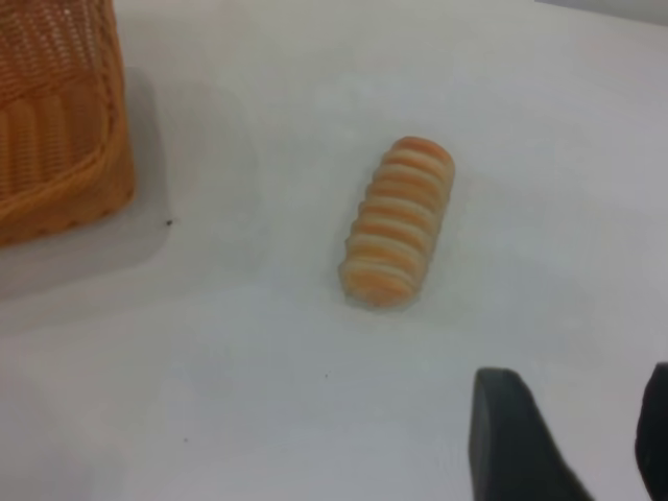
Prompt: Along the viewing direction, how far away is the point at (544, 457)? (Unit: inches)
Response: 3.6

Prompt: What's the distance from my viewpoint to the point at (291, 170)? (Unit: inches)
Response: 21.2

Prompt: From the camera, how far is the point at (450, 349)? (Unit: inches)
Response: 18.3

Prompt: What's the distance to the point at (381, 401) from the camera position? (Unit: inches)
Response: 17.5

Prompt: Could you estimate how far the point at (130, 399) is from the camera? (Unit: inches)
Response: 17.6

